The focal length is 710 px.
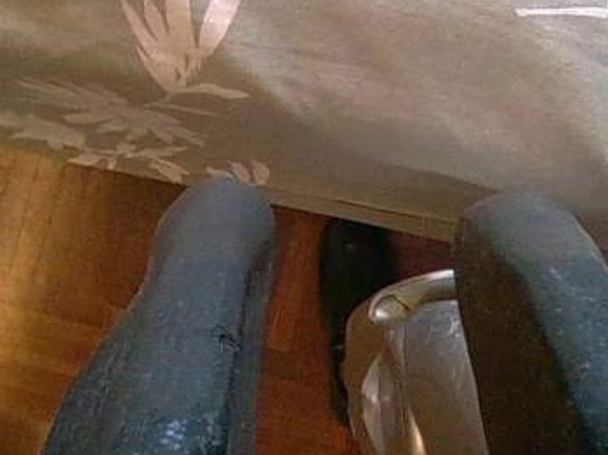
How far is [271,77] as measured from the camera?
0.829ft

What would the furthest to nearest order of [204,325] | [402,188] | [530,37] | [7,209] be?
1. [7,209]
2. [402,188]
3. [530,37]
4. [204,325]

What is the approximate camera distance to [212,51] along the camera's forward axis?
0.25 m

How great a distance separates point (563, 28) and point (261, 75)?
107 millimetres

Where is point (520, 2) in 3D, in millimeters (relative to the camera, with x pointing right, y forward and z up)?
(72, 226, 75)

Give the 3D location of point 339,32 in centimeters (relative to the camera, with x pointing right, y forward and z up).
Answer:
(1.2, 23.8, 6.8)

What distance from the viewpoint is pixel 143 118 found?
0.993 feet

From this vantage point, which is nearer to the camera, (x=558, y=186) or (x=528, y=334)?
(x=528, y=334)

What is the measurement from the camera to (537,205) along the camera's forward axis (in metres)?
0.09

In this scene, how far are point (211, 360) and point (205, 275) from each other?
0.01 metres

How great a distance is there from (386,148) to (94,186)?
0.48 m

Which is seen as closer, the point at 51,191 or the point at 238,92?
the point at 238,92

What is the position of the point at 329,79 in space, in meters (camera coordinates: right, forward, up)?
(0.009, 0.250, 0.054)

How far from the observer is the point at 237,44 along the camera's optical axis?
24.7cm

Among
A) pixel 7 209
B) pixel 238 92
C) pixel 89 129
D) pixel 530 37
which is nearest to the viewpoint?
pixel 530 37

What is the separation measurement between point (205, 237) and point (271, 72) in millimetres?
179

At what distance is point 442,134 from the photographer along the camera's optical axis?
0.26 m

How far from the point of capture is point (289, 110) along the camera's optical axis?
26.3 centimetres

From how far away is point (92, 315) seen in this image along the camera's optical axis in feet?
2.27

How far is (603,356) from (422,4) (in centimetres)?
18.8

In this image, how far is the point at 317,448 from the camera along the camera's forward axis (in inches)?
27.43

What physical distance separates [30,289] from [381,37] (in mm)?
561

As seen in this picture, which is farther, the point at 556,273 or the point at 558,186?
the point at 558,186
